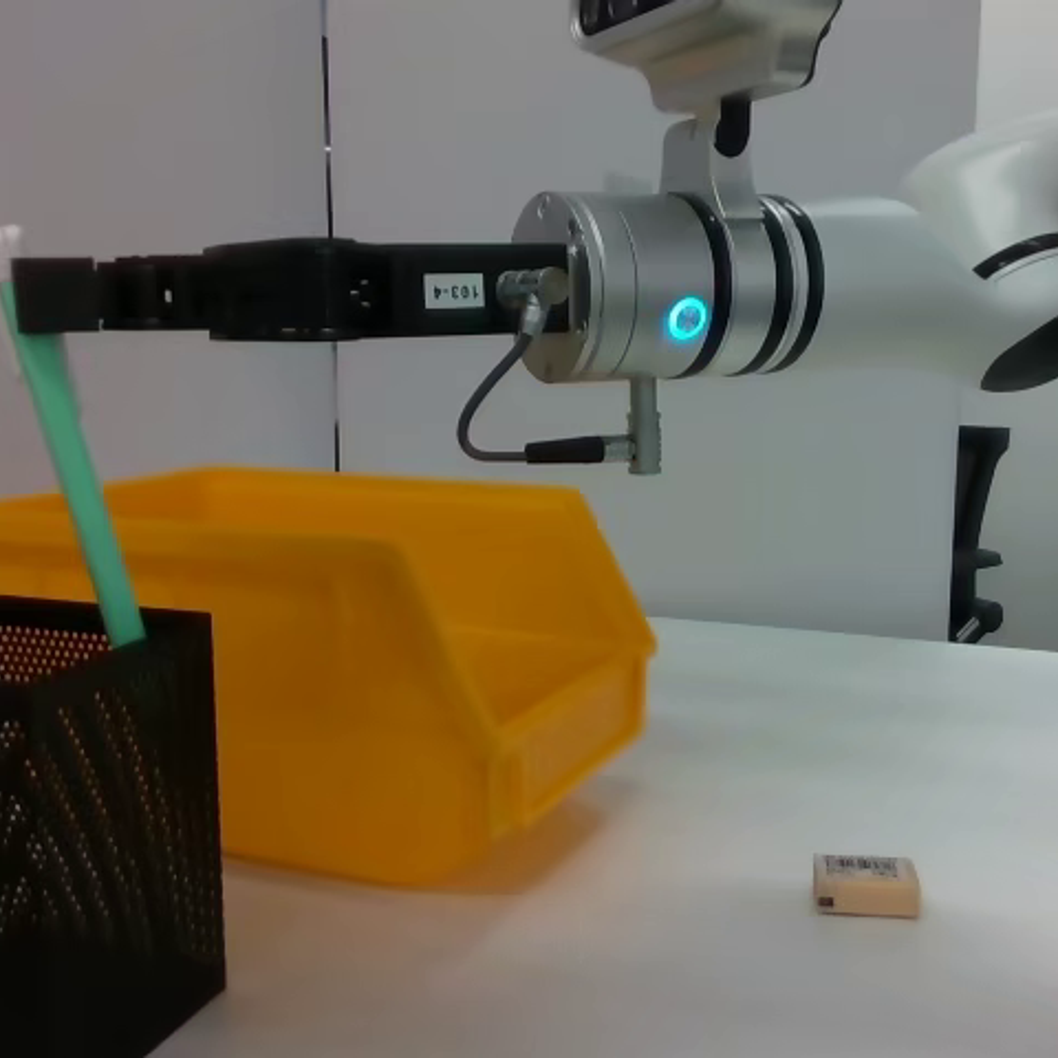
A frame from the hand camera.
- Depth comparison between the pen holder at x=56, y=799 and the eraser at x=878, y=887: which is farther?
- The eraser.
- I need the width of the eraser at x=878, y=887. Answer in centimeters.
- Approximately 1.9 cm.
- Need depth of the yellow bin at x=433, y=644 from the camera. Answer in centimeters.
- Approximately 41.1 cm.
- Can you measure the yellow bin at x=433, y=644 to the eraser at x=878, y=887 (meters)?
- Approximately 0.162 m.
